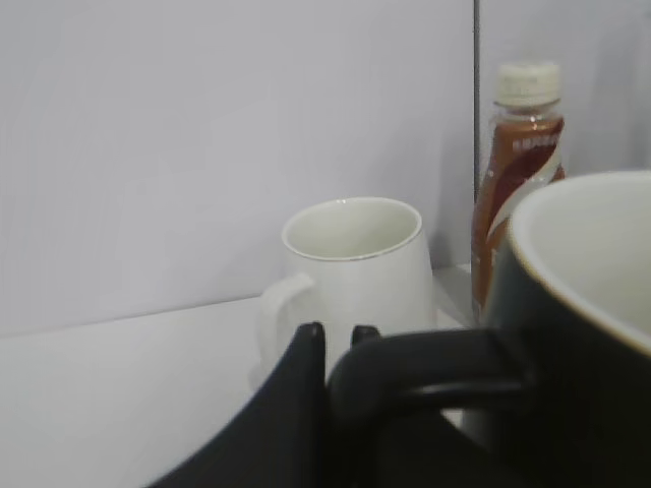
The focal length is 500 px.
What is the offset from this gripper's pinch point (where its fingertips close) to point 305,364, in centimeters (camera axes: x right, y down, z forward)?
(-0.6, -0.6, -2.5)

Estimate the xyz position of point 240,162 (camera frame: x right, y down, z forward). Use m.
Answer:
(-0.060, -0.046, 0.354)

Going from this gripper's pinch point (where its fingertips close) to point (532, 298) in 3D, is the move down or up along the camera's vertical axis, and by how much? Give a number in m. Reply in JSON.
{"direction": "up", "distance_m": 0.021}

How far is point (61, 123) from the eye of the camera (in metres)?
0.330

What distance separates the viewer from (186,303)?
1.286ft

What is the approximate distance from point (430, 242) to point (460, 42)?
14.8 centimetres

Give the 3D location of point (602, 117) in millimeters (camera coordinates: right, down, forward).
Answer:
(202, -80, 369)

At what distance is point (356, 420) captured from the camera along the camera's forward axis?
7.7 cm

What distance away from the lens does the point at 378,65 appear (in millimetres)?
339

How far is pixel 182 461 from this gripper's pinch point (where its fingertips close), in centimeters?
18.2

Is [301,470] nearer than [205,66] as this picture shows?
Yes

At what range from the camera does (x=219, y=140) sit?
1.135 ft

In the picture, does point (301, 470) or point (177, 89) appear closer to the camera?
point (301, 470)

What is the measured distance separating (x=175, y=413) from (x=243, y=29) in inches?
9.36

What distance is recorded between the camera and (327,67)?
335 mm

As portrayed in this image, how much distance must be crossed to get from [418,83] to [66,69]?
22.9 centimetres

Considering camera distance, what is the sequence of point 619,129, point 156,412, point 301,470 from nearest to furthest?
point 301,470, point 156,412, point 619,129

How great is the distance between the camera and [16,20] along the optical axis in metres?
0.305

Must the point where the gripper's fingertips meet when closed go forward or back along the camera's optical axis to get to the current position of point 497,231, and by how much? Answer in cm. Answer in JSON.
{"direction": "forward", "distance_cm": 16.1}

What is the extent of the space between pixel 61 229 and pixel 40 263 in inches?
1.29

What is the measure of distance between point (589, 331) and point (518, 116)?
0.222 meters

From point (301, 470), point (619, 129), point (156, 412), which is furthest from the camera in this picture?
point (619, 129)

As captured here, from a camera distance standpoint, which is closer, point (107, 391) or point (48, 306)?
point (107, 391)

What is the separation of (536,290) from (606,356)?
0.55 inches

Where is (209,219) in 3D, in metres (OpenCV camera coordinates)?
(-0.085, -0.006, 0.367)

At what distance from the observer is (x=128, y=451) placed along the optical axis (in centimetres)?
26.9

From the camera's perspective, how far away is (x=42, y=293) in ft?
1.228
